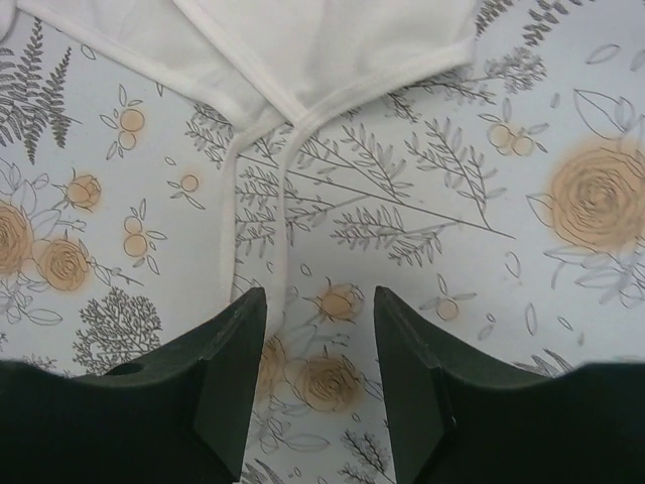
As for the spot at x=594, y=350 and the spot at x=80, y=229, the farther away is the spot at x=80, y=229.
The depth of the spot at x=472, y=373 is 7.0 centimetres.
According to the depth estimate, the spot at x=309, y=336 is 18.4 centimetres from the camera.
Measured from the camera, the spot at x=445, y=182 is 17.0 centimetres away.
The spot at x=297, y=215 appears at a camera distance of 18.2 centimetres.
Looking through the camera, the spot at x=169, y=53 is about 18.6 centimetres away.
